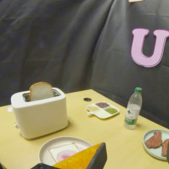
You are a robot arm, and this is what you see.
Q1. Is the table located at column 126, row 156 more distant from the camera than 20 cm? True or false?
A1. True.

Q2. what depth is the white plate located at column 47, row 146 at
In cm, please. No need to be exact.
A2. The camera is 38 cm from the white plate located at column 47, row 146.

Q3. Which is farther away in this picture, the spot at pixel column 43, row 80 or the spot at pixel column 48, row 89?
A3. Looks like the spot at pixel column 43, row 80.

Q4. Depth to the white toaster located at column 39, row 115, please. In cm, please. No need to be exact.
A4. The camera is 42 cm from the white toaster located at column 39, row 115.

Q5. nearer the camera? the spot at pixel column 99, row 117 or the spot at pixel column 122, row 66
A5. The spot at pixel column 99, row 117 is closer.

